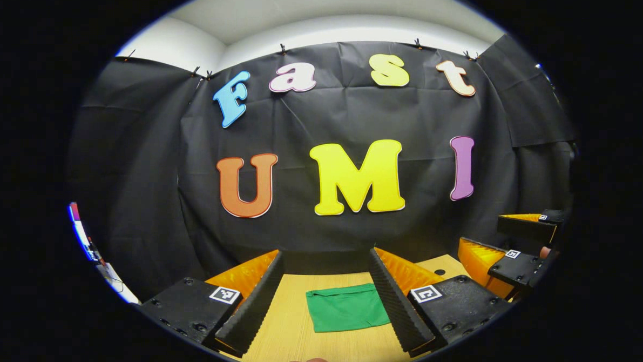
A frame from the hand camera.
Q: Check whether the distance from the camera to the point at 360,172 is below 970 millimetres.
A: yes
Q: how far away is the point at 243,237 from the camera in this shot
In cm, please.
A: ~64.4 centimetres
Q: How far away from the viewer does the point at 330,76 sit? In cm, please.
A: ~61.7 centimetres
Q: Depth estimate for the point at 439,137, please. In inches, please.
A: ~21.4 inches
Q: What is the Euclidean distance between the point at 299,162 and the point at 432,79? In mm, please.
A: ~761 millimetres
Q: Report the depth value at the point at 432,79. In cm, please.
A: ~55.0 centimetres
